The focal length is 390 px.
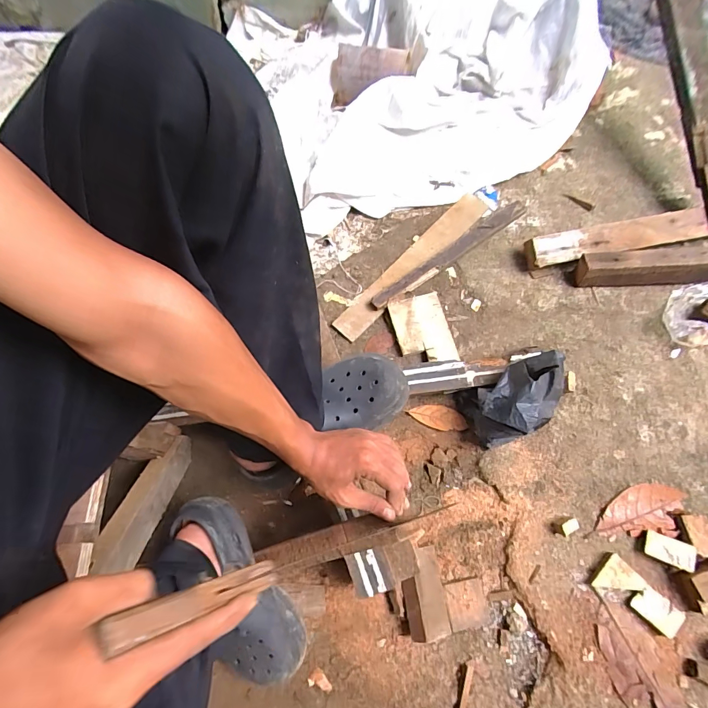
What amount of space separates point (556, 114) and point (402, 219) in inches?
17.86

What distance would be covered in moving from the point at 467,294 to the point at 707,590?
0.582 meters

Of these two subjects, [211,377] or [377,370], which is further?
[377,370]

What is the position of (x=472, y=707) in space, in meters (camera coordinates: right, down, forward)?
(0.168, 0.498, 0.546)

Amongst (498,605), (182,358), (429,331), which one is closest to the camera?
(182,358)

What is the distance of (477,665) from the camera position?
571 millimetres

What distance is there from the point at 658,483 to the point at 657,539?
3.51 inches

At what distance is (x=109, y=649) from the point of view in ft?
0.689

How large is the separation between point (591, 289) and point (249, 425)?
29.06 inches

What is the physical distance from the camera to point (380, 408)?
520 millimetres

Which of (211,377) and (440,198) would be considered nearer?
(211,377)

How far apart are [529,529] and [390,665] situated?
0.958ft

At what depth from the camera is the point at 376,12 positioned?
100.8 centimetres

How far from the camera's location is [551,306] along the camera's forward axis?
0.768m

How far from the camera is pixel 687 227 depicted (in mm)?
772

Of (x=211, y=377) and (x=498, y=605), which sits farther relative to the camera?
(x=498, y=605)

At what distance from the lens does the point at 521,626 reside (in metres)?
0.582

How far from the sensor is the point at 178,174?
22.4cm

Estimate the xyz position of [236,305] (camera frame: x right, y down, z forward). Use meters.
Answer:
(-0.099, -0.040, 0.325)

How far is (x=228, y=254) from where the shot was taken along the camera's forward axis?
286 mm

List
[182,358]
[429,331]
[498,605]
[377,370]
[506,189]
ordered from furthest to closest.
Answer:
1. [506,189]
2. [429,331]
3. [498,605]
4. [377,370]
5. [182,358]

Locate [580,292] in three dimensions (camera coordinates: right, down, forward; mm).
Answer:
(454, -124, 777)

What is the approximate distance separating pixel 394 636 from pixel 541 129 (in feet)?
3.557
